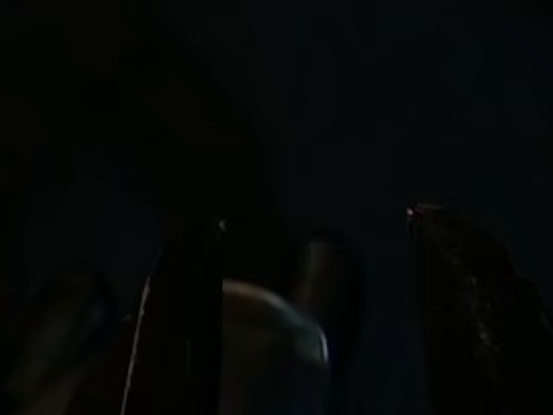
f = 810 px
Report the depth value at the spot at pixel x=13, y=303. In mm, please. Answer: 690 mm
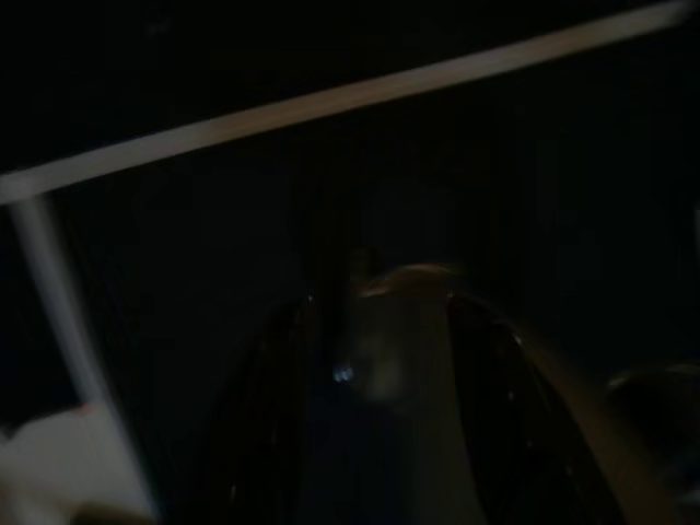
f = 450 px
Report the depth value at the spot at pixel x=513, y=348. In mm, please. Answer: 84 mm
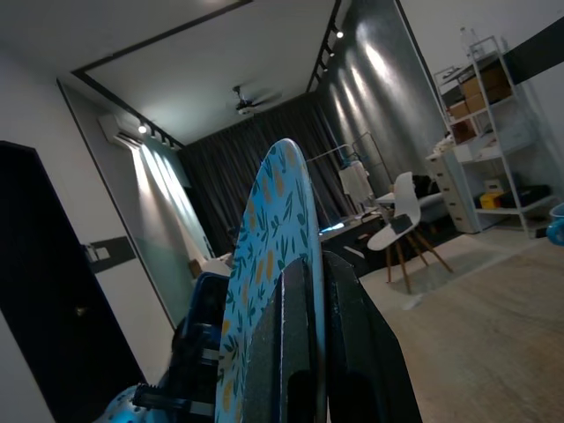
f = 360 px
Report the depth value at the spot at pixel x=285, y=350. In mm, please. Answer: 69 mm
